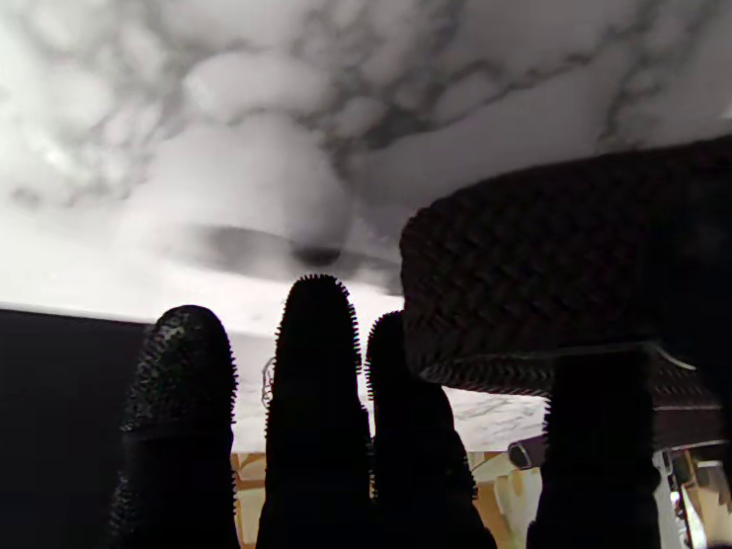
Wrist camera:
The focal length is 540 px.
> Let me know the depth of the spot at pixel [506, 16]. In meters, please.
0.074 m
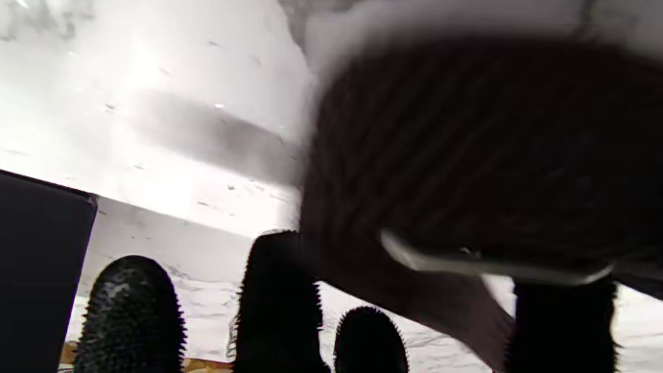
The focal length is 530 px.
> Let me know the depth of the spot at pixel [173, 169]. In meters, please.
0.157 m
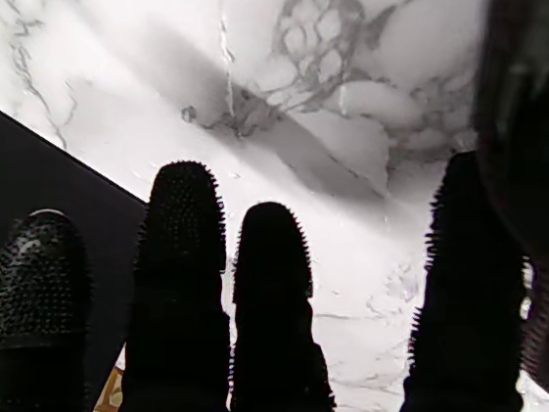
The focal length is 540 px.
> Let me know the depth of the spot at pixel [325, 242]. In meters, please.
0.200 m
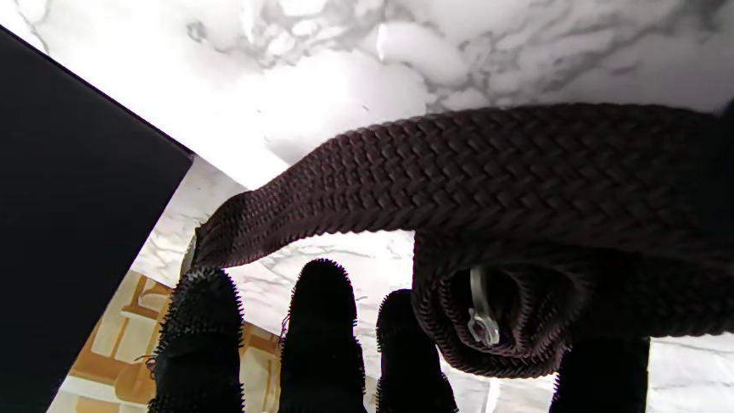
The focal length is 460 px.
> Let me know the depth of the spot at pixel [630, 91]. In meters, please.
0.084 m
